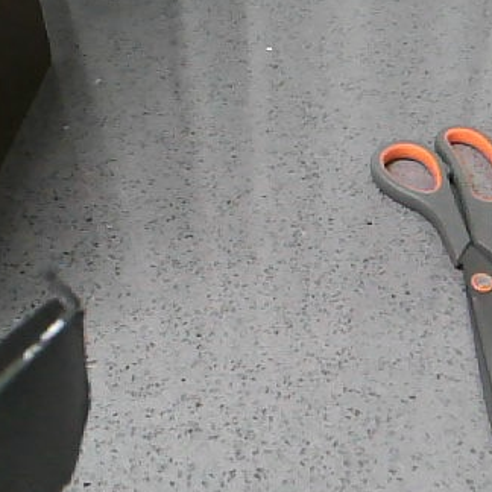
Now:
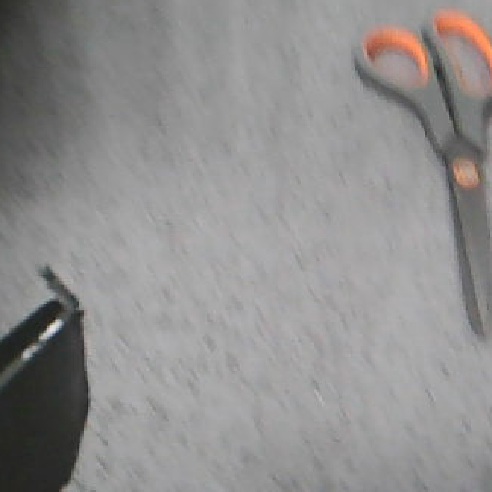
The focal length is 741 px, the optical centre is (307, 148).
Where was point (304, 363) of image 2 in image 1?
[330, 474]
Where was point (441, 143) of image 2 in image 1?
[456, 250]
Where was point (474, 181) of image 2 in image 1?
[489, 286]
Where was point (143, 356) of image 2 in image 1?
[172, 465]
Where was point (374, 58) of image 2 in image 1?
[390, 169]
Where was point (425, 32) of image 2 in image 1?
[438, 144]
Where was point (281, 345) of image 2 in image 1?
[307, 455]
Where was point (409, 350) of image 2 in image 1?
[433, 460]
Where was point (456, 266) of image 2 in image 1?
[477, 375]
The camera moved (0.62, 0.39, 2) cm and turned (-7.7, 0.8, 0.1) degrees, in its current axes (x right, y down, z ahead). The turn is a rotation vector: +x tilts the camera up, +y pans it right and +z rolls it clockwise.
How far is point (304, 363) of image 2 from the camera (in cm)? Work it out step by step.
In image 1: (330, 474)
Lens distortion: small
With the camera's turn undone = (330, 474) rotated by (7.7, -0.8, -0.1) degrees = (319, 361)
Disparity in x = 319 - 304 = 15 px
Pixels from centre = 319 - 307 = 12 px
Depth = (focal length * move right - pixels from centre * move ahead) / disparity = (741 * 0.62 - 12 * 2) / 15 = (459.42 - 24) / 15 = 435.42 / 15 = 29.0 cm
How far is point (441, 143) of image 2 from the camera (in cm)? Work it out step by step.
In image 1: (456, 250)
Lens distortion: small
With the camera's turn undone = (456, 250) rotated by (7.7, -0.8, -0.1) degrees = (444, 149)
Disparity in y = 149 - 143 = 6 px, too small to triangulate
Depth ~ 35.4 cm
